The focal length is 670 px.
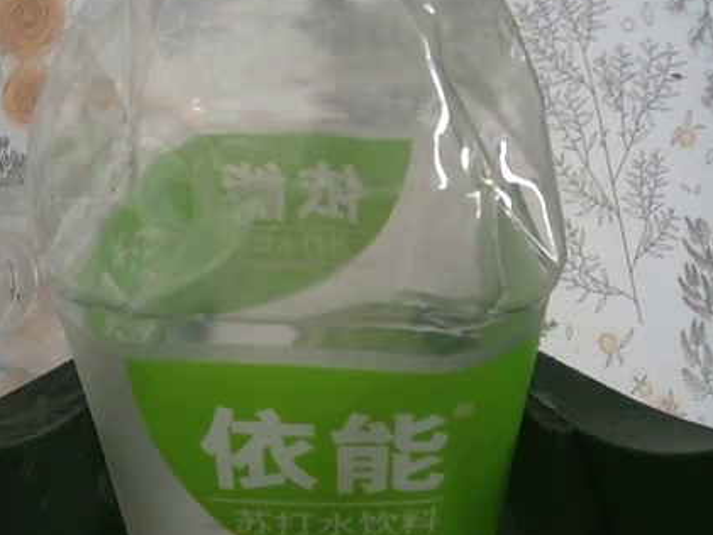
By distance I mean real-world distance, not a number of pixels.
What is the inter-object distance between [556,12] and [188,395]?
314 millimetres

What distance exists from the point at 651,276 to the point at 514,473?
0.270m

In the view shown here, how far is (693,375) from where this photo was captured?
33.2 centimetres

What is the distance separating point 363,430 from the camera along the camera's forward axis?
6.8 cm

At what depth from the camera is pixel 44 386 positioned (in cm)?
9.2

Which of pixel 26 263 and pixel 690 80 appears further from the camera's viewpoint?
pixel 690 80

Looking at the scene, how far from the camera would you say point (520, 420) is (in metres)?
0.086

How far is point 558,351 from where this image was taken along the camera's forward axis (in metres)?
0.330

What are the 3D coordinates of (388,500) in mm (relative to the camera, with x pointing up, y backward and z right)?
(-25, -74, 3)

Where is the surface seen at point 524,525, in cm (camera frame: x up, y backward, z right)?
(-3.2, -8.7, 2.1)

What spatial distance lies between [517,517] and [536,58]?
11.04 inches

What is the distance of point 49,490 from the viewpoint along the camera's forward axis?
66mm

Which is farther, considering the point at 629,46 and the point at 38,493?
the point at 629,46

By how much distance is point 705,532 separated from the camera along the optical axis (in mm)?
50

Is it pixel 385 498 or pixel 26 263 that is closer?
pixel 385 498

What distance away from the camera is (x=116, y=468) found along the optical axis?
81mm

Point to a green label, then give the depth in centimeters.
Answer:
[322, 473], 7.1 centimeters
